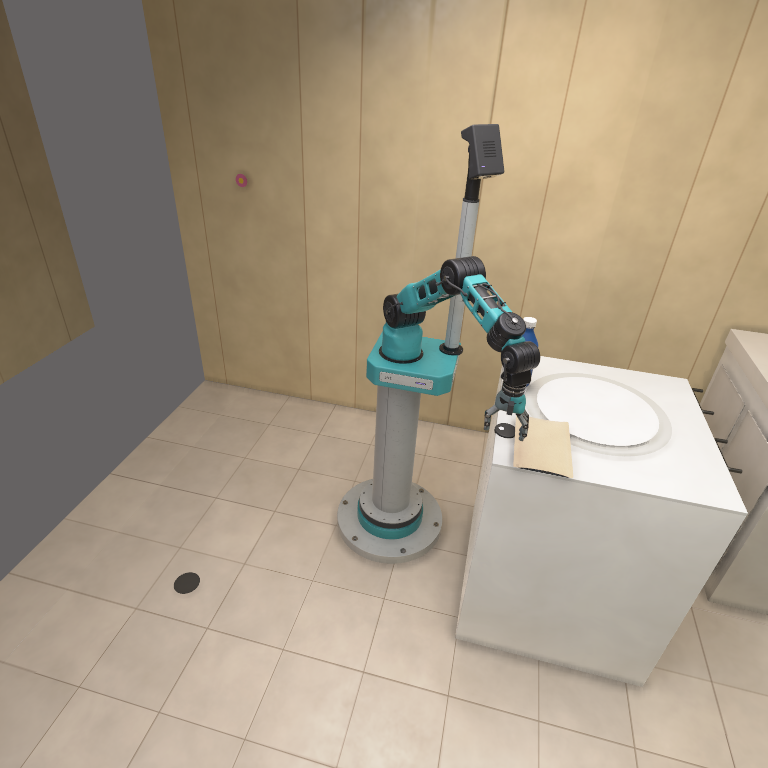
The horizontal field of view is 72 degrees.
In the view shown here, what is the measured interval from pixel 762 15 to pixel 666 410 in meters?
1.410

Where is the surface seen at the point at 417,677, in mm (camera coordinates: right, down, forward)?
(117, 1023, 1821)

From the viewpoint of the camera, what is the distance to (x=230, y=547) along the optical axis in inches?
88.42

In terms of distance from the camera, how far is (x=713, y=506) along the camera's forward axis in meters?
1.371

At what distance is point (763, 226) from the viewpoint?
2.131 meters

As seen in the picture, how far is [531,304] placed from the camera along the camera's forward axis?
2.540 m

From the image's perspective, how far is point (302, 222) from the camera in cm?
260.6

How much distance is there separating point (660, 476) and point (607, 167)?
4.445 feet

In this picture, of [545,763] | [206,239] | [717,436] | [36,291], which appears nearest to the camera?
[545,763]

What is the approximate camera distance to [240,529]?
2.330m

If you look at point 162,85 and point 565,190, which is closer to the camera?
point 565,190

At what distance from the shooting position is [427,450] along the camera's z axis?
2845mm

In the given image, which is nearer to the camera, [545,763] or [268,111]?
[545,763]

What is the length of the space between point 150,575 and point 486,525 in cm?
139.8

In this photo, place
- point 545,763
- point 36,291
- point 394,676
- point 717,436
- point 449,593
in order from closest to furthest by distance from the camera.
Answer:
point 545,763 < point 394,676 < point 449,593 < point 717,436 < point 36,291

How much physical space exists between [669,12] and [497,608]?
2184 millimetres

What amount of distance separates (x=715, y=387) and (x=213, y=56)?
269.2 cm

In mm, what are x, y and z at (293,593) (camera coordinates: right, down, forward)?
(-359, 831, 2074)

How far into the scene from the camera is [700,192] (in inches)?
83.58

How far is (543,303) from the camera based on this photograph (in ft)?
8.277

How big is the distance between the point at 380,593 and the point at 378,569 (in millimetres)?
114

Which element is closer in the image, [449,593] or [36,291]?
[449,593]

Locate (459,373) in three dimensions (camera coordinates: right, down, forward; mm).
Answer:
(410, -57, 2840)
